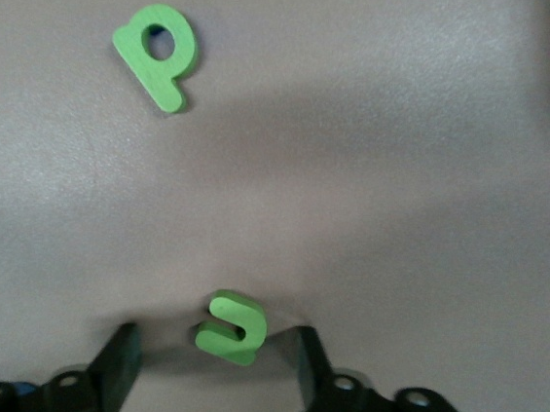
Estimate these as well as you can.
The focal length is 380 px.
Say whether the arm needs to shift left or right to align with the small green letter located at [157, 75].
Left
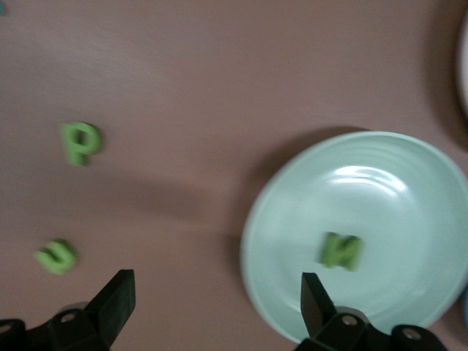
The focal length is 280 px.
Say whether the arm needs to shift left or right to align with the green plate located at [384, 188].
Right
